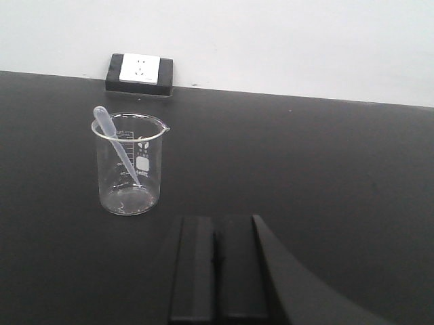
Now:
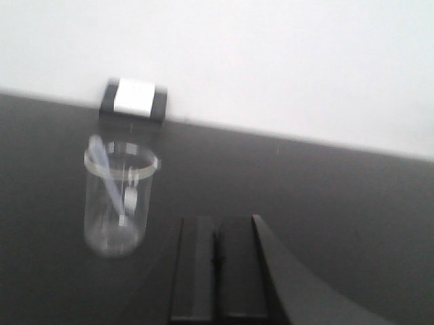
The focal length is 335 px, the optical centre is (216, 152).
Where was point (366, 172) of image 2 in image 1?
[382, 126]
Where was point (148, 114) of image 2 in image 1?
[154, 83]
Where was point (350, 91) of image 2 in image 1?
[362, 43]
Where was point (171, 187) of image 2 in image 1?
[183, 154]
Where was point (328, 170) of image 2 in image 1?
[342, 128]
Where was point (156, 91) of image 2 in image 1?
[161, 58]
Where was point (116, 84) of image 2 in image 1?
[120, 56]
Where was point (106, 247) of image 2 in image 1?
[122, 213]
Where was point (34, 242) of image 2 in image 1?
[53, 212]
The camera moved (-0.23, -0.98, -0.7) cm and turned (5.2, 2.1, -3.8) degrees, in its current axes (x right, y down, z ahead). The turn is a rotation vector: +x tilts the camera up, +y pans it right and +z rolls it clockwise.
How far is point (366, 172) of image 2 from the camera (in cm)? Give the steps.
In image 1: (382, 126)
Lens distortion: small
Without the rotation = (382, 126) rotated by (-5.2, -2.1, 3.8) degrees = (367, 167)
Shift in y = 167 - 172 = -5 px, too small to triangulate
Depth by eye ≈ 76.3 cm
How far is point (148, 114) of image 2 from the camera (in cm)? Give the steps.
In image 1: (154, 83)
Lens distortion: small
Without the rotation = (154, 83) rotated by (-5.2, -2.1, 3.8) degrees = (146, 109)
Shift in y = 109 - 114 = -5 px, too small to triangulate
Depth by eye ≈ 78.7 cm
